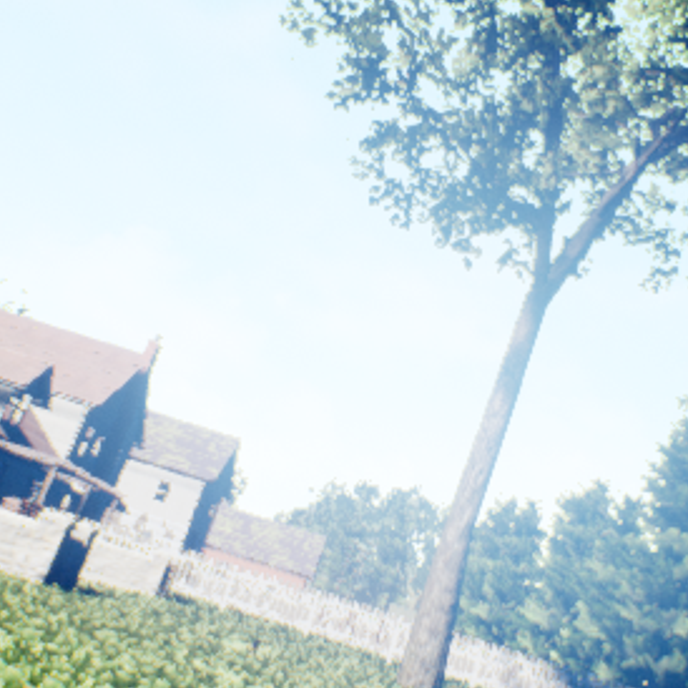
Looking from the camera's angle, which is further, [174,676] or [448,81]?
[448,81]

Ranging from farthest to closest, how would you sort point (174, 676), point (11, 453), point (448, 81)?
1. point (11, 453)
2. point (448, 81)
3. point (174, 676)

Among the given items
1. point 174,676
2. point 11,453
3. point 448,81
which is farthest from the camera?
point 11,453

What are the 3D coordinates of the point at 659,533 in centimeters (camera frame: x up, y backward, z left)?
(-845, -3481, -1411)

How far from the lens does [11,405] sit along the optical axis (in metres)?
35.2

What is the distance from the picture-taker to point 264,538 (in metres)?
79.7

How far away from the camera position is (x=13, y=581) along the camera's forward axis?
10999mm

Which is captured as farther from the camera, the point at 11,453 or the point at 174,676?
the point at 11,453

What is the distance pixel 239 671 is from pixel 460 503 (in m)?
7.31

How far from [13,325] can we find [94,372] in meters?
6.54

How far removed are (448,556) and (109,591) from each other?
21.1ft

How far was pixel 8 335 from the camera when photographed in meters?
45.9

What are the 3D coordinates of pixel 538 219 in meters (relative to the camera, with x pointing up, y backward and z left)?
(2.69, -17.17, -4.28)

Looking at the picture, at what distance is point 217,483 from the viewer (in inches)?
2521

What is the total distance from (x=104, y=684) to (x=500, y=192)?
13.0 meters

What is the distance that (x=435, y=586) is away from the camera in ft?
49.5

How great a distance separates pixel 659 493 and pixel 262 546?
5051 cm

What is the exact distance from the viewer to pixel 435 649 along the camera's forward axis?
577 inches

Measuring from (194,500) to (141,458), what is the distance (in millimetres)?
4950

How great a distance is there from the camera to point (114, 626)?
9.75 meters

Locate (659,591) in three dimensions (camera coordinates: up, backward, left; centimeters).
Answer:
(-1045, -3302, -1339)

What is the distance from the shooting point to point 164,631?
10.5 m
